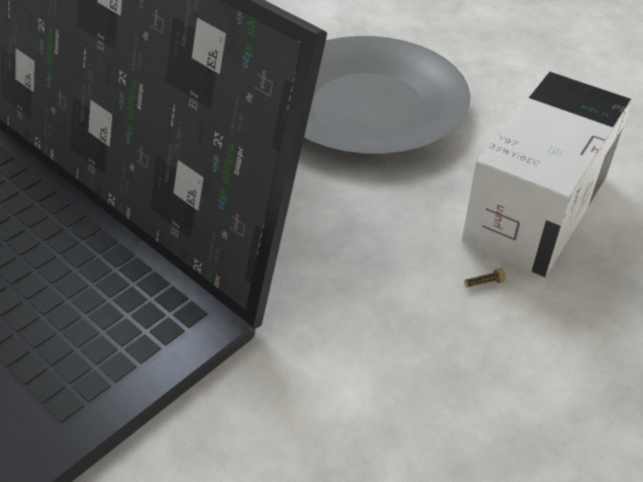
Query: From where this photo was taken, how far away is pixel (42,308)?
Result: 524 millimetres
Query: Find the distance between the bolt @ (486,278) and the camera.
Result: 552 millimetres
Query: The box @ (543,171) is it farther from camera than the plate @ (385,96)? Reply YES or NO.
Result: NO
